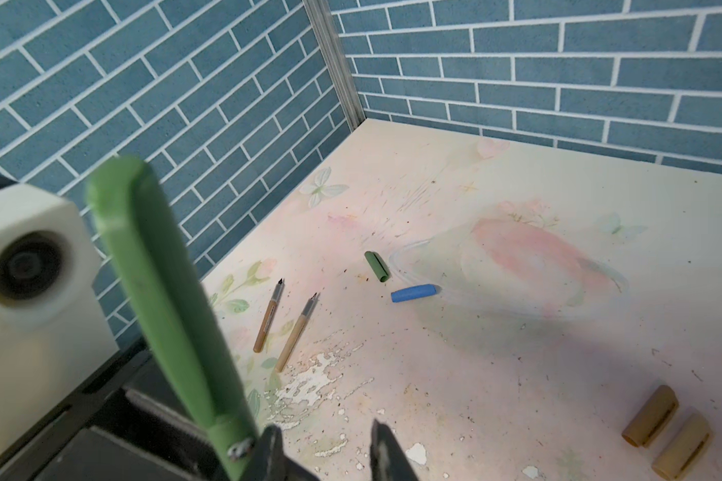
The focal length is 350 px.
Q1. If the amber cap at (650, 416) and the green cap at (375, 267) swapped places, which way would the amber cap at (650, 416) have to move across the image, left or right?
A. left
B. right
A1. A.

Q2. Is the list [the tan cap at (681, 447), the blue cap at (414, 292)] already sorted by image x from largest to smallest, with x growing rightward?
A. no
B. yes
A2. B.

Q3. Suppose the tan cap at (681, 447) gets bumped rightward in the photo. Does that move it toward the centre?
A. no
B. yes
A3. A.

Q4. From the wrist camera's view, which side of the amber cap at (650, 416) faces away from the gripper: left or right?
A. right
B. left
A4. A.

